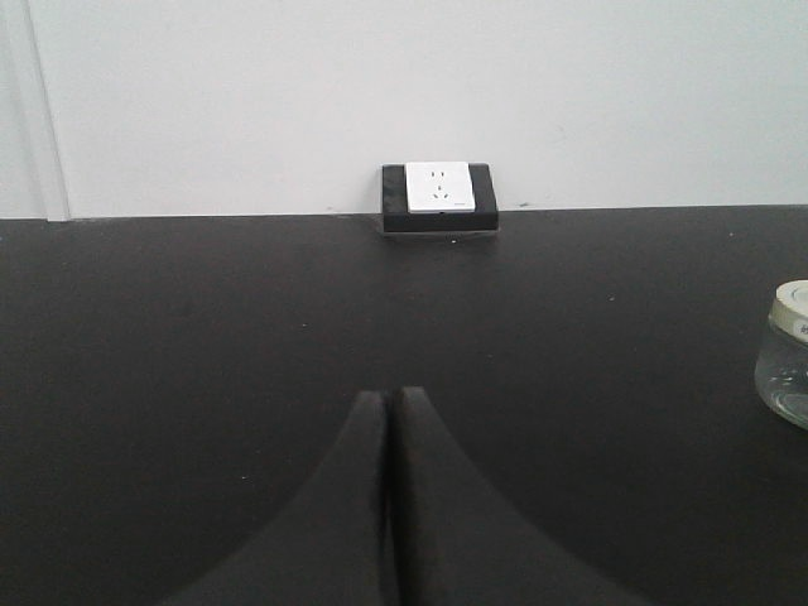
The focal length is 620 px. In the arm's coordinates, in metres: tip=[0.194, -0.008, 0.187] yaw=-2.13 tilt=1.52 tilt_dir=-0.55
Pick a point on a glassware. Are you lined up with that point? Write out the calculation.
Glassware: pixel (785, 366)
Going straight down, the gripper lands: below the image
Error right in the image: about 0.256 m
Error up in the image: about 0.238 m
Image right, in the arm's axes = (cos(yaw), sin(yaw)) = (cos(-2.13), sin(-2.13)) = (-0.531, -0.848)
Image up, in the arm's axes = (-sin(yaw), cos(yaw)) = (0.848, -0.531)
Move = error right * image right + error up * image up = 0.256 * (-0.531, -0.848) + 0.238 * (0.848, -0.531) = (0.066, -0.343) m
New position = tip + move = (0.194, -0.008) + (0.066, -0.343) = (0.260, -0.351) m
Distance to move = sqrt(0.066^2 + (-0.343)^2) = 0.349 m
Lined up (within 0.02 m)? 0.349 >= 0.02, so no
